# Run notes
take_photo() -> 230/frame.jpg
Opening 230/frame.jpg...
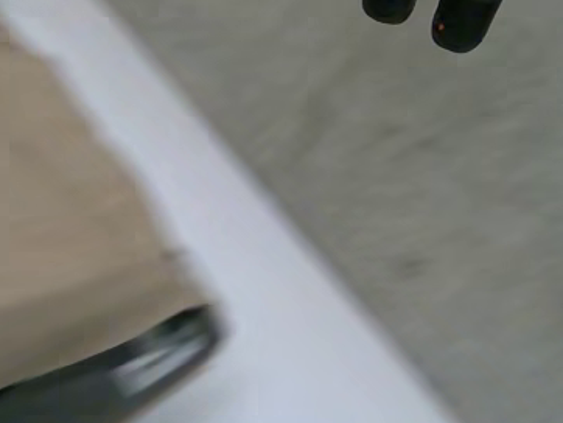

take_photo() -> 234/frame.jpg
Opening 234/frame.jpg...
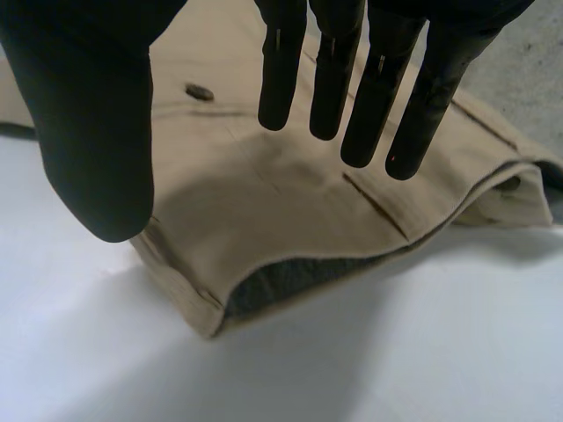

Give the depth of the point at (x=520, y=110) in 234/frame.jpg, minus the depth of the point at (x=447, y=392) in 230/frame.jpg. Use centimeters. -12 cm
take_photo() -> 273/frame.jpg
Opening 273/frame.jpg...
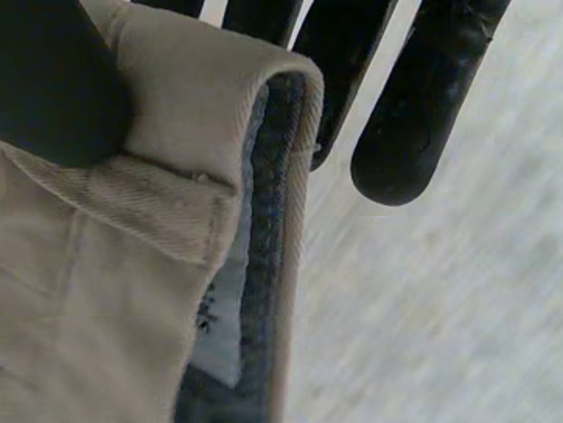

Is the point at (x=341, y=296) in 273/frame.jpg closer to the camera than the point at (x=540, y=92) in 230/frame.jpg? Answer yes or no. no
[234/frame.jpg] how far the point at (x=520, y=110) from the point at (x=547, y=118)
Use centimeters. approximately 4 cm
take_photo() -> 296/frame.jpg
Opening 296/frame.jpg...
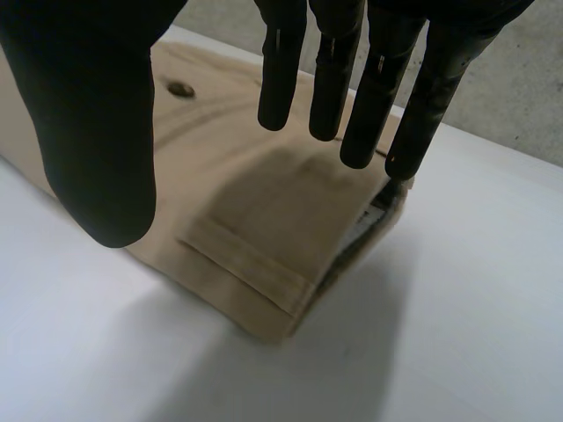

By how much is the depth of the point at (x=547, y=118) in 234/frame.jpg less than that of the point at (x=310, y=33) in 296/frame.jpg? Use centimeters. 15 cm
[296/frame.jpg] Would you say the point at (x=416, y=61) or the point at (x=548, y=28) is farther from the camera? the point at (x=416, y=61)
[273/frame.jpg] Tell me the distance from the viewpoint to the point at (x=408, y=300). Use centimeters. approximately 66 cm
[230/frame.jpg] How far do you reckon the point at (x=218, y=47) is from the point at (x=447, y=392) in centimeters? approximately 44 cm
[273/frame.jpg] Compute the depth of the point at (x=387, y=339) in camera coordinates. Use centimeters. approximately 66 cm
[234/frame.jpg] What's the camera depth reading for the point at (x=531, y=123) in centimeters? approximately 51 cm
